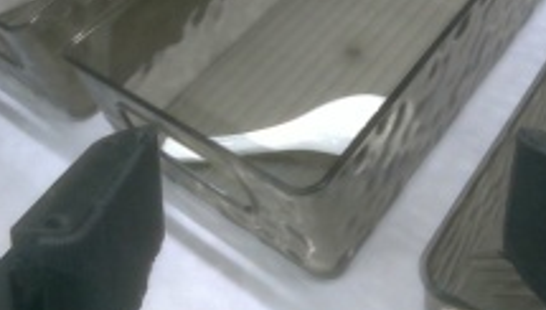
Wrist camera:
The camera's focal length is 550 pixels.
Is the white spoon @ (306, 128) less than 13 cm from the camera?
no
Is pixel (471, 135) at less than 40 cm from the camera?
yes
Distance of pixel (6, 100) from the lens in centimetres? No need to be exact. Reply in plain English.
The z-distance from the camera to pixel (6, 100) is 37 cm.
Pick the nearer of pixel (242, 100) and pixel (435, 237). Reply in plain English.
Of the two, pixel (242, 100) and pixel (435, 237), the one nearest the camera is pixel (435, 237).
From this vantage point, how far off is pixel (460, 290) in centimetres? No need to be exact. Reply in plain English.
Pixel (460, 290) lies at roughly 24 cm from the camera.
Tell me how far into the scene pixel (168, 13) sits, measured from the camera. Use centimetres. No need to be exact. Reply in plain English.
The range from the camera to pixel (168, 13) is 30 cm.
